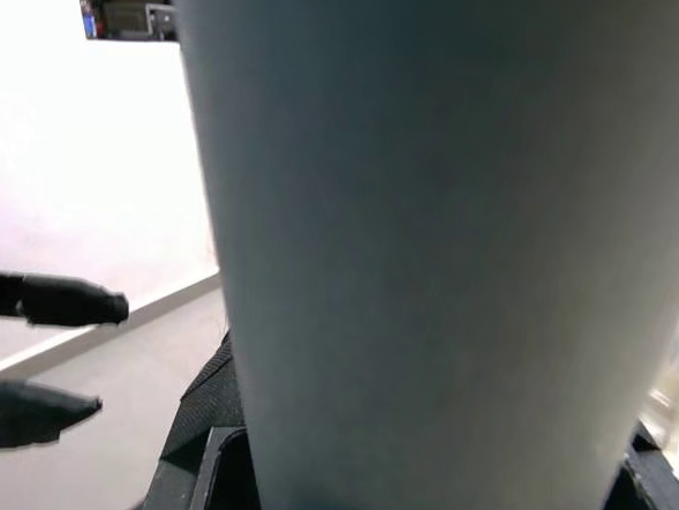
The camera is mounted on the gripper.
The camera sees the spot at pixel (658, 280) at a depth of 0.047 metres.
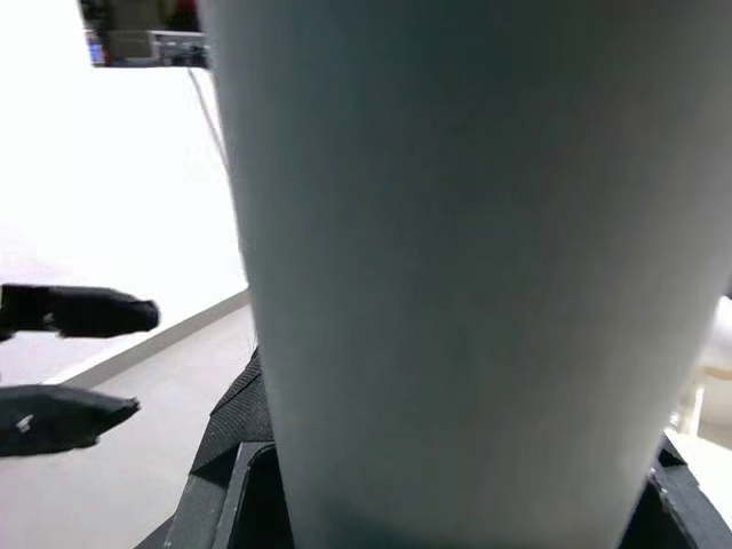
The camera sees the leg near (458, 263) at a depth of 0.044 metres.
